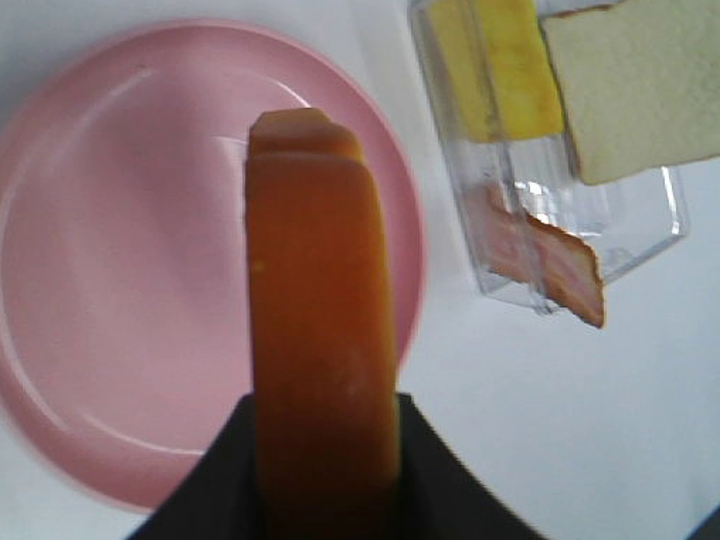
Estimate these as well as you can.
Operator: Compute the depth of pixel (x=92, y=105) in camera coordinates.
Robot: I'd estimate 28.3 centimeters.
Operator: Work out how far pixel (x=224, y=254) is from the camera's viewpoint.
Robot: Roughly 32.2 centimeters.
Operator: Estimate the distance from the camera to pixel (x=556, y=481).
Robot: 46.7 centimeters or so.
